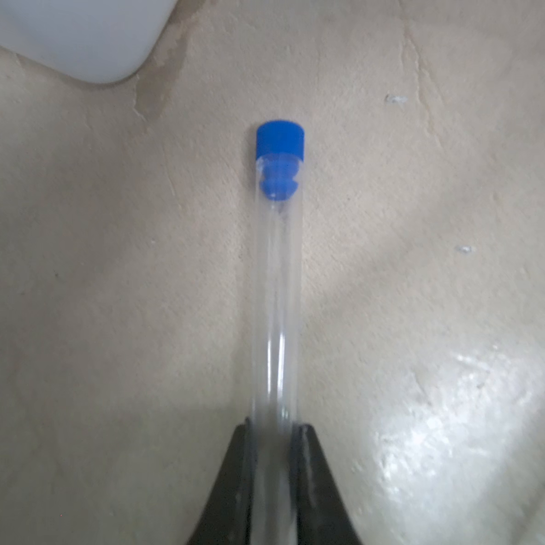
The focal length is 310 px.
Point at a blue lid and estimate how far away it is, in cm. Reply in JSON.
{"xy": [281, 135], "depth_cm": 9.7}
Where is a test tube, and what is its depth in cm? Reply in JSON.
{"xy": [274, 444], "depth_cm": 9.7}
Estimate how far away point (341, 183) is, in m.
0.106
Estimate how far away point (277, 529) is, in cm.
9.4
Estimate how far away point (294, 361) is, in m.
0.100
